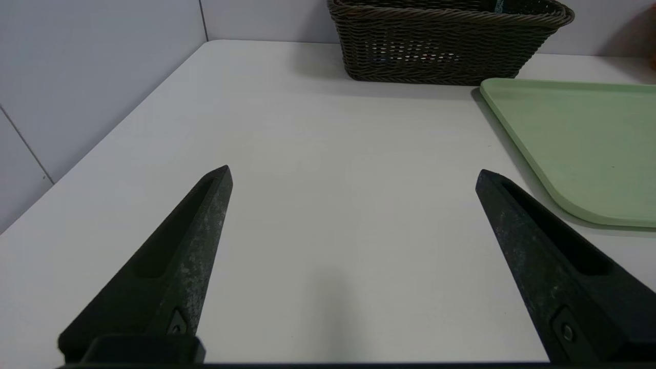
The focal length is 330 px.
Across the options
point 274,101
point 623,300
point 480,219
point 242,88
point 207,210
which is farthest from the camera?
point 242,88

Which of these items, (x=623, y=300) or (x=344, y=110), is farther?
(x=344, y=110)

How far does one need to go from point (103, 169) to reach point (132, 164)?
2.5cm

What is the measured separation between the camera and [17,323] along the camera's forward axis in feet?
0.621

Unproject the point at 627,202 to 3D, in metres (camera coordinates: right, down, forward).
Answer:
(0.252, 0.013, 0.274)

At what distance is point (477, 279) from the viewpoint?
0.217m

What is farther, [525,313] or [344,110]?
[344,110]

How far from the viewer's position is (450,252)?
0.235 m

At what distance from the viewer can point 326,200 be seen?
0.275 metres

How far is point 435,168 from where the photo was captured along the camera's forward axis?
1.022 ft

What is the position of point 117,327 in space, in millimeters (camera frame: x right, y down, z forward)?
(-40, 27, 62)

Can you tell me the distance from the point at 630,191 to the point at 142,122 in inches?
19.12

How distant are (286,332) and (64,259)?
0.543 feet

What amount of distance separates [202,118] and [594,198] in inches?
15.56

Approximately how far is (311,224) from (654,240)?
10.10 inches

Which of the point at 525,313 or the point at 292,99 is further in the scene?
the point at 292,99

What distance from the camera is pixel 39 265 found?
0.722 feet

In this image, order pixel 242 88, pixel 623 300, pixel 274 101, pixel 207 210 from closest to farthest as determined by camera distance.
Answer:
pixel 623 300
pixel 207 210
pixel 274 101
pixel 242 88

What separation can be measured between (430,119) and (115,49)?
362mm

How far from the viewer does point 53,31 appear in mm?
283

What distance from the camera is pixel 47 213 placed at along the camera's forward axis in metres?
0.257

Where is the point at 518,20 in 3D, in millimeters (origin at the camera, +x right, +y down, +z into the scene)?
(216, -188, 370)

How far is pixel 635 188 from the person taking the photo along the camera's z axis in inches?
11.36
